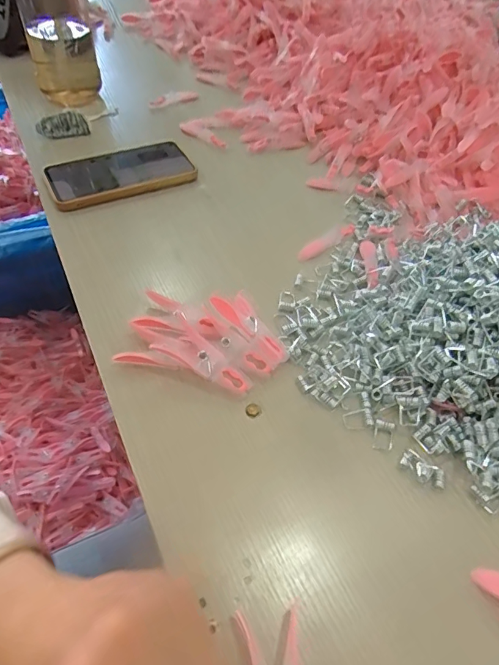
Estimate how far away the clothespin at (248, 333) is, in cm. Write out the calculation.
Edges: (212, 295), (272, 372)
Real size parallel to the image plane ≈ 8.0 cm
Size in the image = √((272 − 212)² + (372 − 295)²) = 98 px
Focal length ≈ 450 px
Depth = focal length × real size ÷ size in the image = 450 × 8.0 ÷ 98 = 36.7 cm
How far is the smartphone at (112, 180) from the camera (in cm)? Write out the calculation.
Edges: (48, 191), (190, 161)
Real size parallel to the image plane ≈ 16.2 cm
Size in the image = √((190 − 48)² + (191 − 161)²) = 145 px
Depth = focal length × real size ÷ size in the image = 450 × 16.2 ÷ 145 = 50.3 cm
